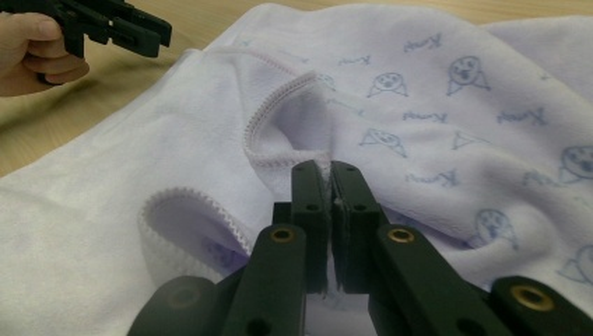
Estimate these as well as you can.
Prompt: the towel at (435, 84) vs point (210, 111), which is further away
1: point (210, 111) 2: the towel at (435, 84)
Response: 1

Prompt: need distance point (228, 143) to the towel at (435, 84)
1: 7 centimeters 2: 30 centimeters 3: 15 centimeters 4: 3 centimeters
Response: 3

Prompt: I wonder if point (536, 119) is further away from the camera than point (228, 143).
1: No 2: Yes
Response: 1

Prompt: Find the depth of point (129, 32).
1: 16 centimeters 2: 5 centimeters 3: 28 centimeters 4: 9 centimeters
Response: 3

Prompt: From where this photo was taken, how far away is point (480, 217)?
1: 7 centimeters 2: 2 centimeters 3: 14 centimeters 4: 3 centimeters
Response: 3

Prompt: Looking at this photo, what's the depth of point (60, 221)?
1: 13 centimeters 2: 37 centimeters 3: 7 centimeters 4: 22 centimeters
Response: 4

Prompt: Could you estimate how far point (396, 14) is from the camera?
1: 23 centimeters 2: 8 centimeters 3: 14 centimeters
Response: 1

